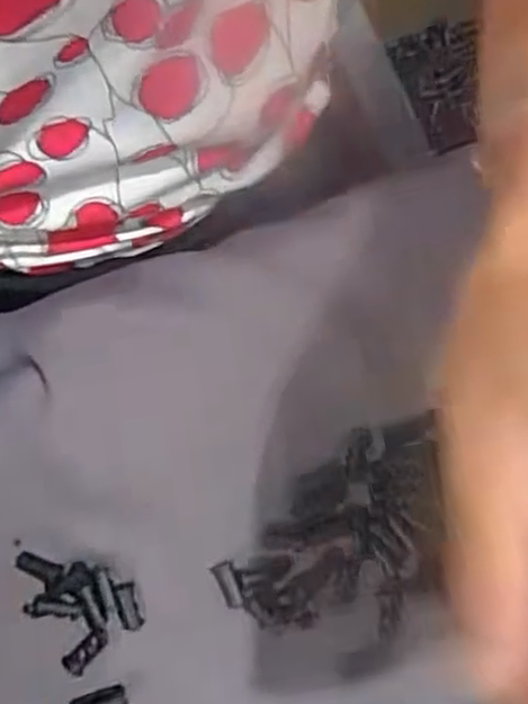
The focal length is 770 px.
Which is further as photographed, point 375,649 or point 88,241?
point 88,241

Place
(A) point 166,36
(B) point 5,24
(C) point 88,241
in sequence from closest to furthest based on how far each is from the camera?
(B) point 5,24
(A) point 166,36
(C) point 88,241

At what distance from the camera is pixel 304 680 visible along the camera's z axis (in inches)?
11.70

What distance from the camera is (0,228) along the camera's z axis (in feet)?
1.112

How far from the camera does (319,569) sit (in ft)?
1.002

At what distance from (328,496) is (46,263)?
0.579 feet

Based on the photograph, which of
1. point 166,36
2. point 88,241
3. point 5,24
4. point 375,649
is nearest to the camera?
point 5,24

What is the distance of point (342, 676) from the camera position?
298 millimetres

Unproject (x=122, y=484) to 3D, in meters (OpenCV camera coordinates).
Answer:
(-0.057, 0.052, 0.309)

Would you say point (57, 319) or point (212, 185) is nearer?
point (57, 319)

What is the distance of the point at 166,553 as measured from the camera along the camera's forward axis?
305 millimetres

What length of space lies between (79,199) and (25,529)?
14.1 cm

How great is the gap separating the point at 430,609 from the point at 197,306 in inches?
5.76

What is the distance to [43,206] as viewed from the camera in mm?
335

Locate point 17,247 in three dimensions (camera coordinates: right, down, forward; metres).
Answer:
(-0.117, -0.050, 0.356)

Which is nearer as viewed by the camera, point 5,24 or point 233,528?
point 5,24

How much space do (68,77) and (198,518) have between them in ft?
0.575

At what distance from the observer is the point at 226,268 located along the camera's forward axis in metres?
0.319

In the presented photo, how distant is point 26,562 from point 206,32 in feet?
0.680

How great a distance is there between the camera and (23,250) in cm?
36.0

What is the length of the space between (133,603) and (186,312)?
0.113 meters

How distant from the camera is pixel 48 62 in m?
0.256

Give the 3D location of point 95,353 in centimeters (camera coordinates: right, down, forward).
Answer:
(-6.9, 0.0, 31.2)
